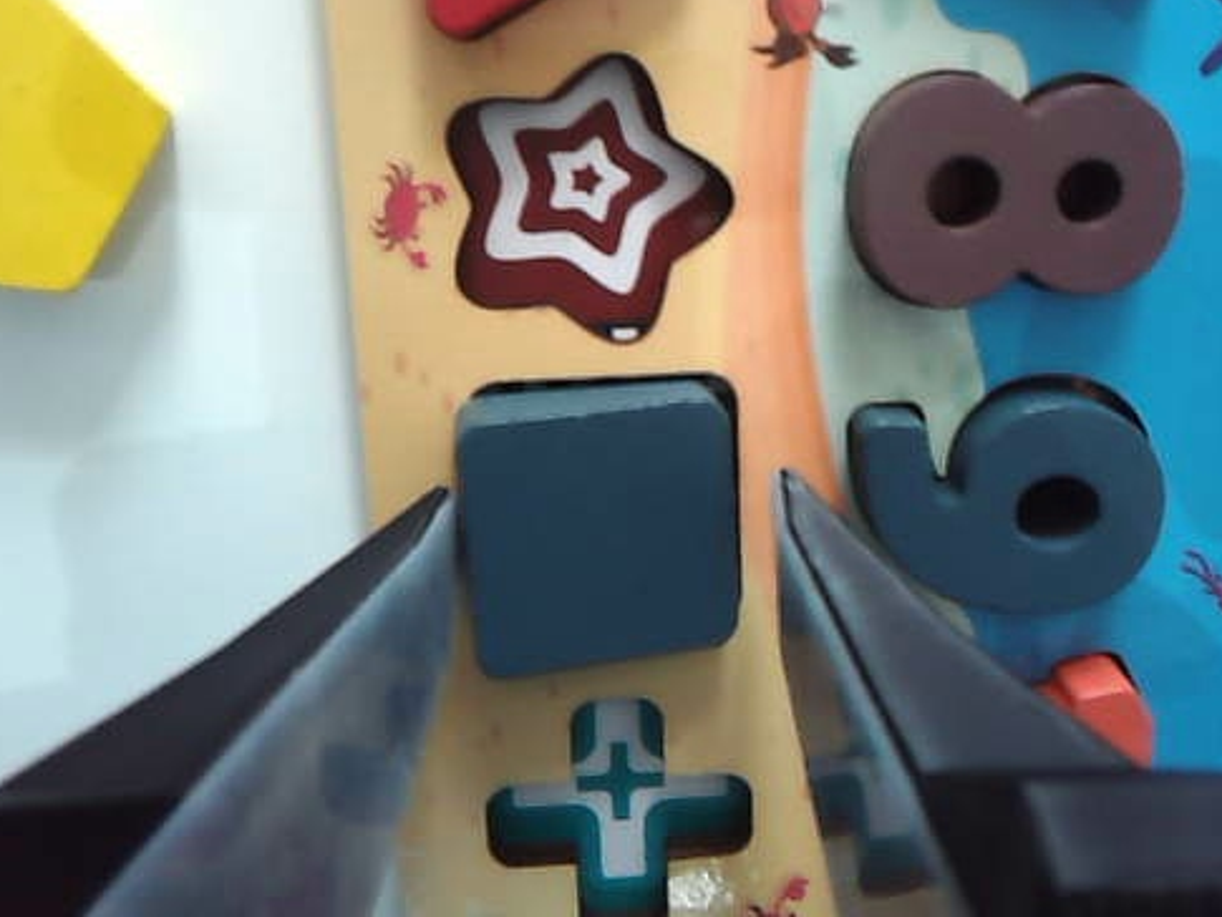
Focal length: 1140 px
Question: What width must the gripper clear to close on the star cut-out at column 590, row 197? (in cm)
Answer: 3.2

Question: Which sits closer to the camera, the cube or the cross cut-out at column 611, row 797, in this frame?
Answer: cube

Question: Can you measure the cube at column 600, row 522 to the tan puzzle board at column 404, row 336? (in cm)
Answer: 3.7

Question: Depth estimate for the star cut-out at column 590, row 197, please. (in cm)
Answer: 14.2

